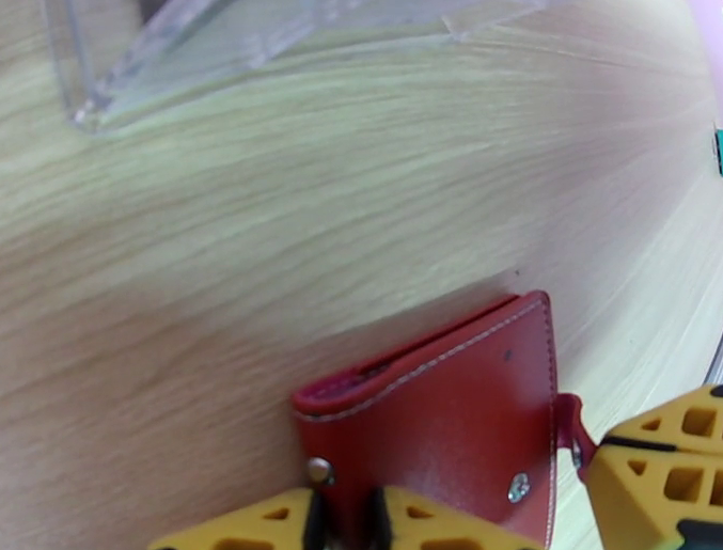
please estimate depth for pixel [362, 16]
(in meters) 0.089 m or so.
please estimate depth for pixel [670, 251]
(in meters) 0.214 m or so.
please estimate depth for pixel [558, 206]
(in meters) 0.135 m or so.
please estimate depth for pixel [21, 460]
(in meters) 0.056 m or so.
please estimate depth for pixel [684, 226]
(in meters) 0.234 m or so.
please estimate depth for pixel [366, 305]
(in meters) 0.095 m or so.
